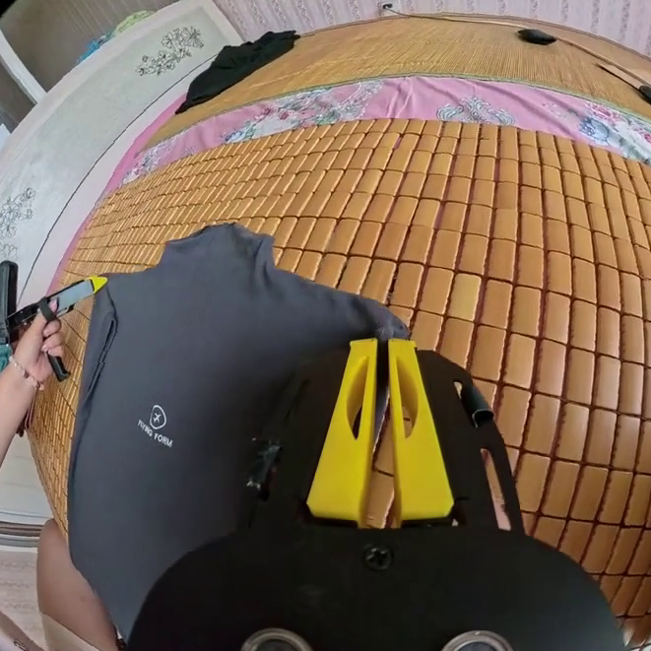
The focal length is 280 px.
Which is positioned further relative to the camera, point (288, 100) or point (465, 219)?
point (288, 100)

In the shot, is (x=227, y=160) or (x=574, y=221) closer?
(x=574, y=221)

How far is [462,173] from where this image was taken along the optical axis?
223 millimetres

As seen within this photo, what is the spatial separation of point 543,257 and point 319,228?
0.197m

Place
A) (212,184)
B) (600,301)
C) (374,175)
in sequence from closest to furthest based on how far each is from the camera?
(600,301) → (374,175) → (212,184)

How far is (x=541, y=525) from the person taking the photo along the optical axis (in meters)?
0.105

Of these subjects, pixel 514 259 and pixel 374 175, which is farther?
pixel 374 175

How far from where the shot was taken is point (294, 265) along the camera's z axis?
0.252 m

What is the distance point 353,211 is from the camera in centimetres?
25.0

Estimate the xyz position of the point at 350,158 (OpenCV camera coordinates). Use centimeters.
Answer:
(2.2, -19.4, 28.9)

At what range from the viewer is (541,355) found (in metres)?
0.143

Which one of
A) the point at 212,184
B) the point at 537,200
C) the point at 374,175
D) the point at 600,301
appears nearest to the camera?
the point at 600,301

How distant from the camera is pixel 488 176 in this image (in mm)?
211

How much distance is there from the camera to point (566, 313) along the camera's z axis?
143mm

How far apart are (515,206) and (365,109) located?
27.8 centimetres

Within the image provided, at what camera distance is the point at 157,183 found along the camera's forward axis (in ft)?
1.725

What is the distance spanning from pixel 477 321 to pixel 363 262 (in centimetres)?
10.2

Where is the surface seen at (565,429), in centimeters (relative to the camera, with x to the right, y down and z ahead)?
(14.7, 6.5, 12.0)

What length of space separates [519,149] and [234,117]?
588mm

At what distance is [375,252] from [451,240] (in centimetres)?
6.3

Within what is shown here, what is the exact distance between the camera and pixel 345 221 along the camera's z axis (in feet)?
0.815

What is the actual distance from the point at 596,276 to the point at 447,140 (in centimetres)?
21.4

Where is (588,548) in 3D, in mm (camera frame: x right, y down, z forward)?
(157, 142, 82)
